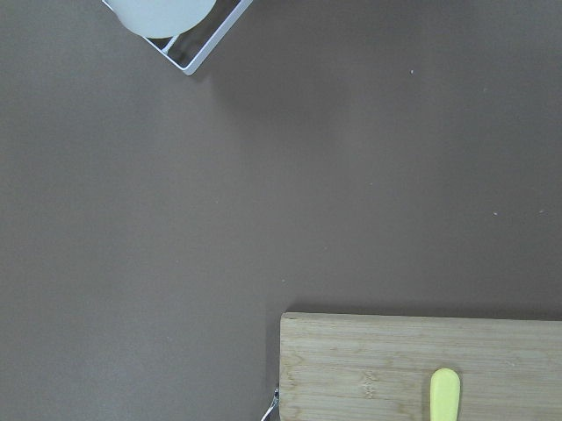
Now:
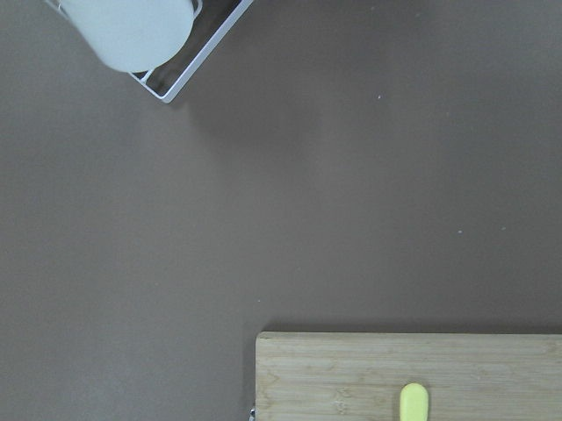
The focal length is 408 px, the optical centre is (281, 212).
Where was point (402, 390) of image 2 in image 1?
[433, 375]
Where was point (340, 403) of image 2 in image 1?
[367, 387]
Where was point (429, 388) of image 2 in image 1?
[461, 373]
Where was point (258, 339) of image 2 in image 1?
[283, 320]
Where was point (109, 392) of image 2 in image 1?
[130, 371]
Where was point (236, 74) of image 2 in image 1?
[262, 43]
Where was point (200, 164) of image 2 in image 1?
[223, 139]
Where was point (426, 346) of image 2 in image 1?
[458, 331]
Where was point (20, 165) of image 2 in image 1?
[38, 139]
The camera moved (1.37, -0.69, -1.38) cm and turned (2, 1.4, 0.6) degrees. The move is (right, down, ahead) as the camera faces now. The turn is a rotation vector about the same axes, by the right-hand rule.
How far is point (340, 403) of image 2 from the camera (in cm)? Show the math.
In image 1: (367, 387)
Lens distortion: small
With the camera's turn undone = (367, 387) rotated by (-2, -1.4, -0.6) degrees = (360, 402)
Disparity in x = 360 - 340 = 20 px
Pixels from centre = 360 - 281 = 79 px
Depth = (focal length * move right - pixels from centre * move ahead) / disparity = (408 * 1.37 - 79 * (-1.38)) / 20 = (558.96 - (-109.02)) / 20 = 667.98 / 20 = 33.4 cm
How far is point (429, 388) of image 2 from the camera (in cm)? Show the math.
In image 1: (461, 373)
Lens distortion: small
With the camera's turn undone = (461, 373) rotated by (-2, -1.4, -0.6) degrees = (453, 386)
Disparity in x = 453 - 429 = 24 px
Pixels from centre = 453 - 281 = 172 px
Depth = (focal length * move right - pixels from centre * move ahead) / disparity = (408 * 1.37 - 172 * (-1.38)) / 24 = (558.96 - (-237.36)) / 24 = 796.32 / 24 = 33.2 cm
